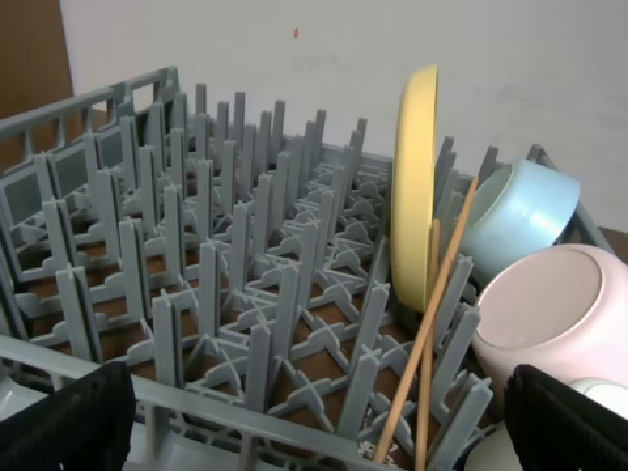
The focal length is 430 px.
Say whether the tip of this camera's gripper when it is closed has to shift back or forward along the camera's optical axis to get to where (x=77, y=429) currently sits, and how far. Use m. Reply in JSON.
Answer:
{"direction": "back", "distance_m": 0.021}

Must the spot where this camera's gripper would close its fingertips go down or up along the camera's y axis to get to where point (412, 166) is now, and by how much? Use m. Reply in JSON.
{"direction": "up", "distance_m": 0.072}

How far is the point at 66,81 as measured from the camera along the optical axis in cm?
64.6

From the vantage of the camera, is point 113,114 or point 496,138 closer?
point 113,114

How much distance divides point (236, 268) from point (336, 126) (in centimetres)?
32.8

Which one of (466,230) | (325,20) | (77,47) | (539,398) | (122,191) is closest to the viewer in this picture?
(539,398)

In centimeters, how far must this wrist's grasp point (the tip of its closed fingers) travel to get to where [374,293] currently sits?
15.2

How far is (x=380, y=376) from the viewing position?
0.297m

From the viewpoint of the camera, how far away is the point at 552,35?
48.1 cm

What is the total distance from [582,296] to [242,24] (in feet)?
1.679

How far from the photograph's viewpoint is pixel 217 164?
53.3cm

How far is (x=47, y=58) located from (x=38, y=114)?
30.9 cm

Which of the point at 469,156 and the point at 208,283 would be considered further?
the point at 469,156

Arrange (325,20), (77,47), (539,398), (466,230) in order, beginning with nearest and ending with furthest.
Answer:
(539,398), (466,230), (325,20), (77,47)

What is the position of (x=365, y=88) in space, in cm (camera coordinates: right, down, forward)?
(6.8, -19.4, 55.8)

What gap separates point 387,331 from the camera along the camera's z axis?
33.7 cm

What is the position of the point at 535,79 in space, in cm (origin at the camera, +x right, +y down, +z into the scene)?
(26.8, -18.9, 50.6)

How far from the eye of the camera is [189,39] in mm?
582

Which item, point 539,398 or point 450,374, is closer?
point 539,398

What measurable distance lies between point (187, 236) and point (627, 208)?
0.555 meters

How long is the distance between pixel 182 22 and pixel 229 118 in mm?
138

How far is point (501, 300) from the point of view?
0.898 feet

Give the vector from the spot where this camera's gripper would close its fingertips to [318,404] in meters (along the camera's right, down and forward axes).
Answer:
(0.002, 0.069, 0.161)

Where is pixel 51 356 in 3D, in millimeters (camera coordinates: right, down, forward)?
(-103, 48, 168)

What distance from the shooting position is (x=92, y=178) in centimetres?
39.8

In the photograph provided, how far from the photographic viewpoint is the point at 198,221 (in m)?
0.393

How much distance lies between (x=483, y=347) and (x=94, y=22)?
2.143 ft
